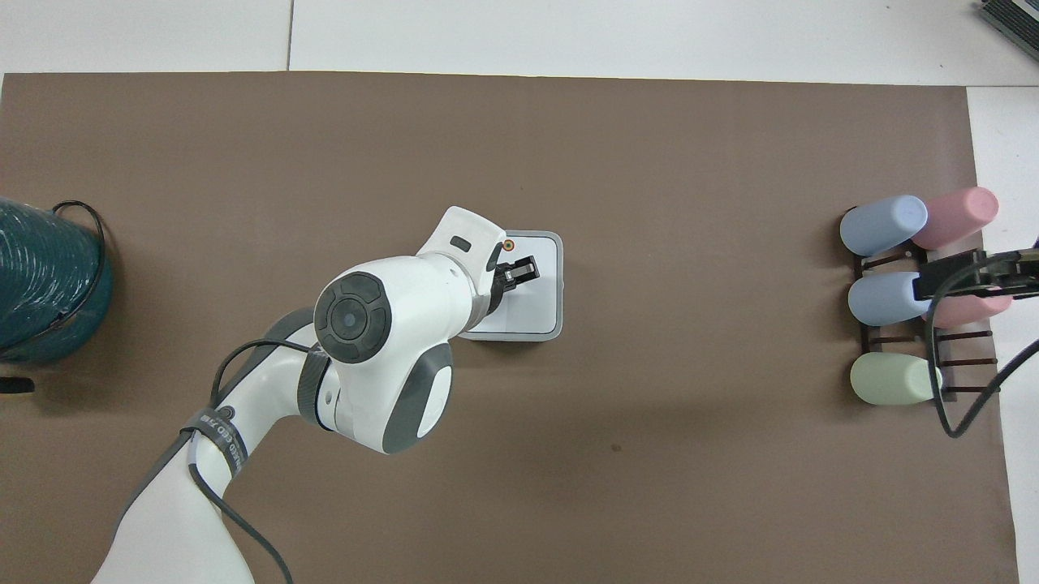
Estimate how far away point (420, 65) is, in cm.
93.5
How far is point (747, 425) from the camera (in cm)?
85.4
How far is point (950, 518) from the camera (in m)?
0.847
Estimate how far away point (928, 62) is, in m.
0.939
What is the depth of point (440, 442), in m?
0.850
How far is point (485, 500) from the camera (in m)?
0.840
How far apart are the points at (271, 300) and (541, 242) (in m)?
0.436
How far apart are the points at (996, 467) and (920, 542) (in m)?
0.168
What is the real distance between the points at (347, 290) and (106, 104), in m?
0.801
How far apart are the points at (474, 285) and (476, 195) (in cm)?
38.5
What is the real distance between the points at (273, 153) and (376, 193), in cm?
18.2
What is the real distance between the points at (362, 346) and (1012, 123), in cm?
111.2
